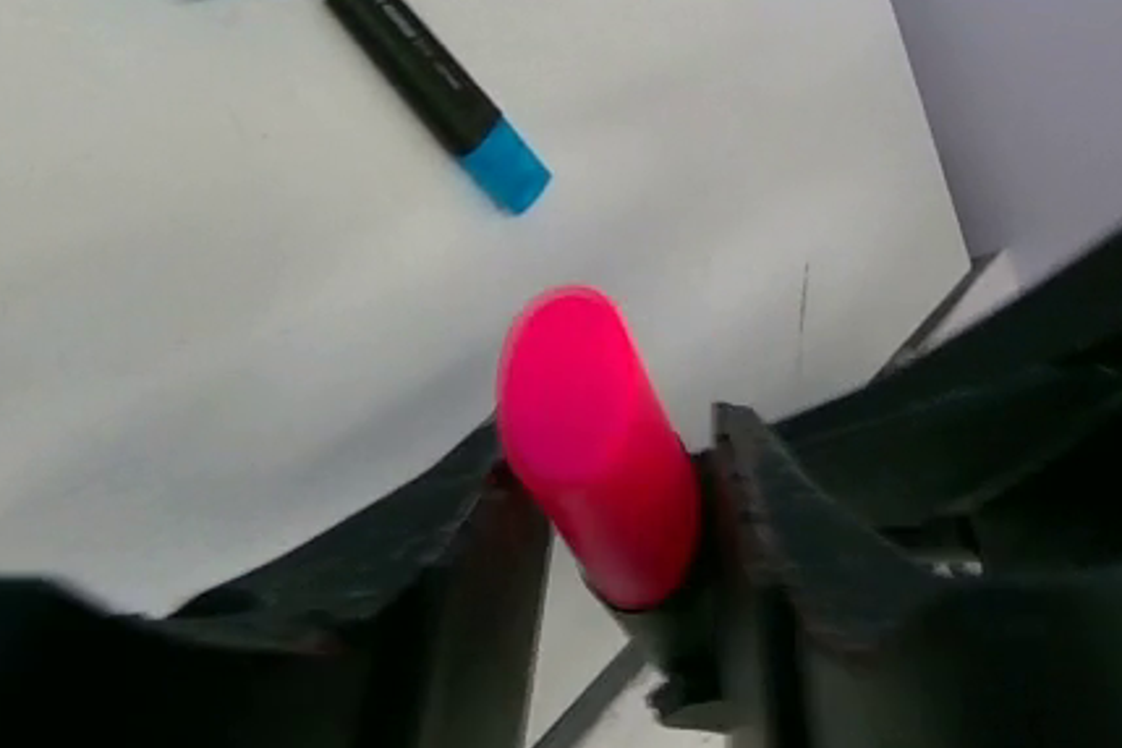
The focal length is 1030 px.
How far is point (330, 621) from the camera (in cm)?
6.7
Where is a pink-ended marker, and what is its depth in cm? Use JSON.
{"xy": [592, 445], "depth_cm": 11.2}
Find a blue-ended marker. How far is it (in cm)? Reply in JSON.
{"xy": [370, 9], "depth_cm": 35.5}
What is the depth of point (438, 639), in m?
0.08
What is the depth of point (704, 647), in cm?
14.3
